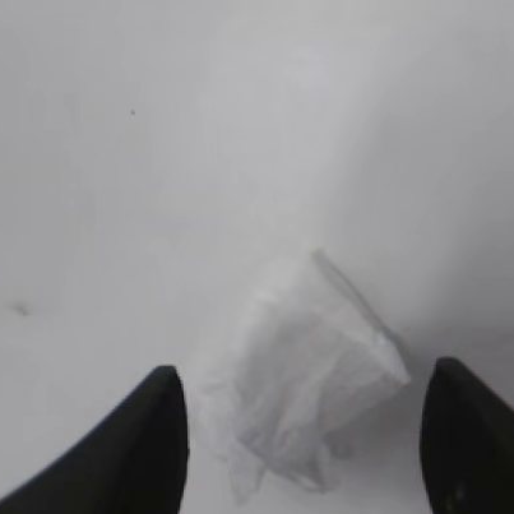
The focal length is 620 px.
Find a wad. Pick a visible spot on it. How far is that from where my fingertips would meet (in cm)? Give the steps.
Where the fingertips would meet: at (305, 414), depth ≈ 12.1 cm
Wad: at (302, 375), depth ≈ 18.3 cm
Forward = object depth - fingertip depth = 18.3 - 12.1 = 6.2 cm
Right of the fingertips ≈ -0.1 cm
Down from the fingertips ≈ 0.2 cm
Straight-line distance = √(forward² + right² + down²) = √(6.2² + (-0.1)² + 0.2²) = 6.2 cm
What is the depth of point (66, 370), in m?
0.198
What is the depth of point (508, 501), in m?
0.078
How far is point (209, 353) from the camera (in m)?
0.188
